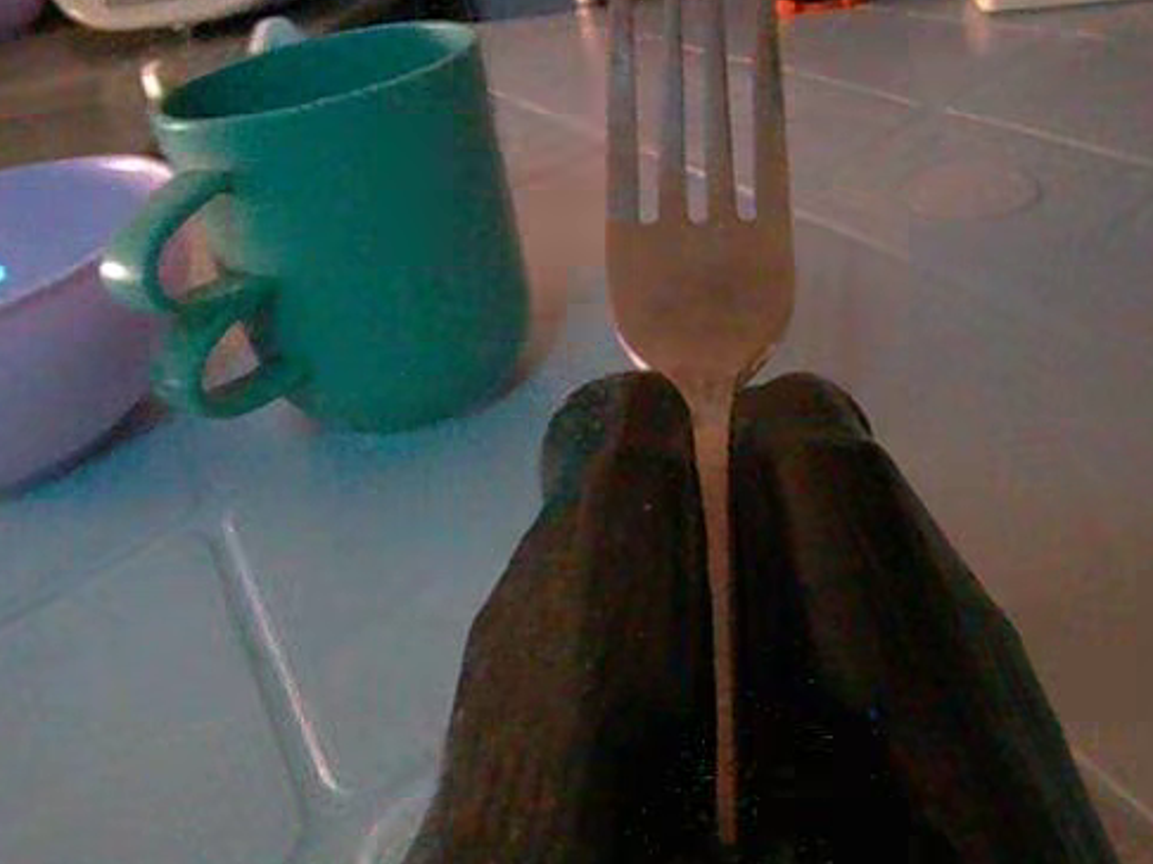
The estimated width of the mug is 9.1cm.
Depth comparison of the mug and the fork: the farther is the mug.
